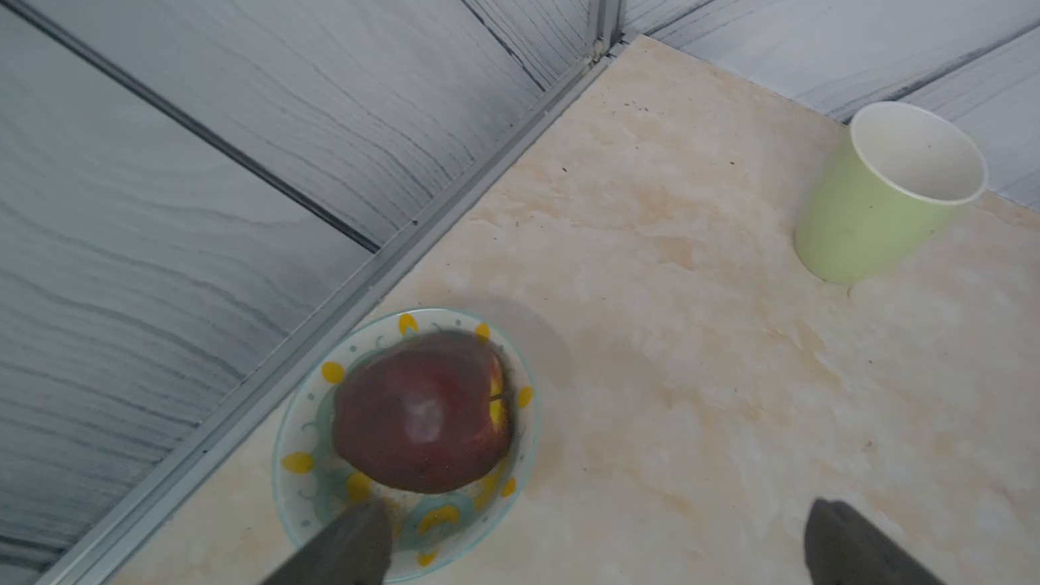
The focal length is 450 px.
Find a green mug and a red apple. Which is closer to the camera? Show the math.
Green mug: pixel (880, 197), depth: about 25.1 cm
Red apple: pixel (420, 412), depth: about 19.4 cm
Compare the depths: 19.4 < 25.1
Answer: red apple
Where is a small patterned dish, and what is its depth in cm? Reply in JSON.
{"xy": [304, 501], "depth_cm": 19.7}
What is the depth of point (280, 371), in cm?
30.4
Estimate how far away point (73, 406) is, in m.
0.236
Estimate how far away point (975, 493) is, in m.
0.262
